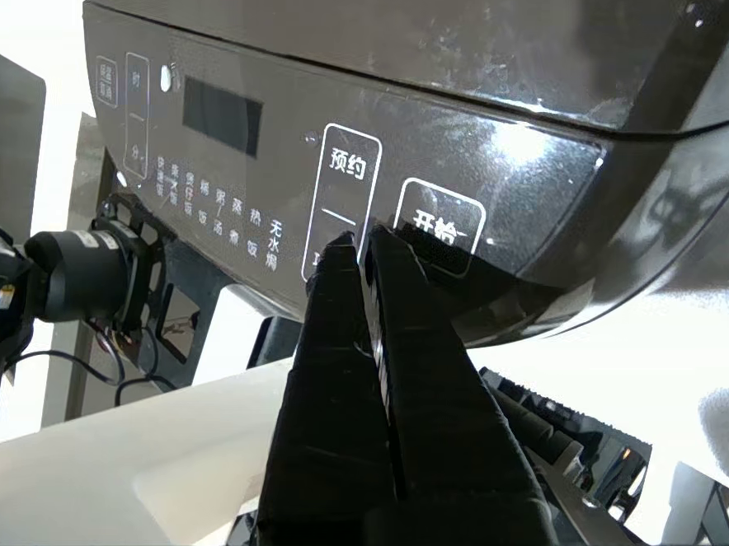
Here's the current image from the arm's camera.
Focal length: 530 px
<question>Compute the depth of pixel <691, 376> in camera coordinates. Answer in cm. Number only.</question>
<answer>25.4</answer>
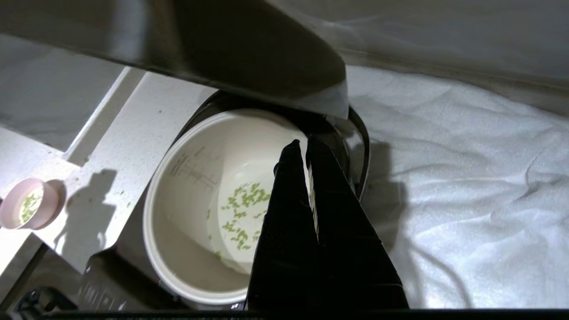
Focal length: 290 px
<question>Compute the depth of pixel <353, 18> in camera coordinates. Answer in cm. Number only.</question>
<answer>44.0</answer>
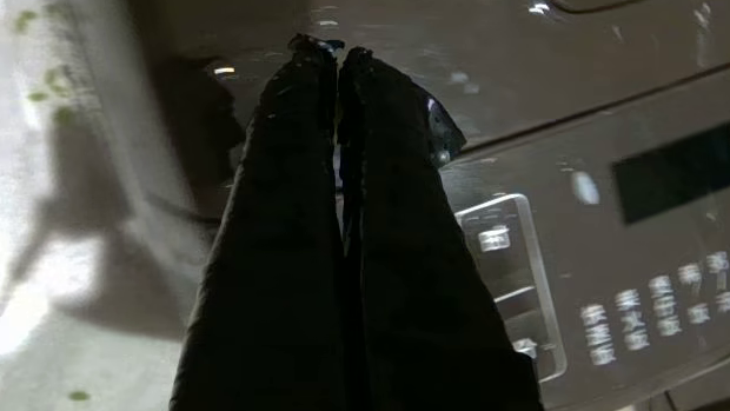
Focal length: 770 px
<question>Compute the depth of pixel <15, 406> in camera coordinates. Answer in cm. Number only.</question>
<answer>32.6</answer>
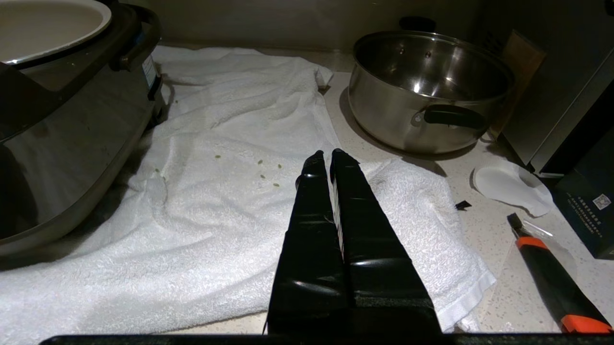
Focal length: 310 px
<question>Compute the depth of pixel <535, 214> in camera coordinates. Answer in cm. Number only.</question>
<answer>40.9</answer>
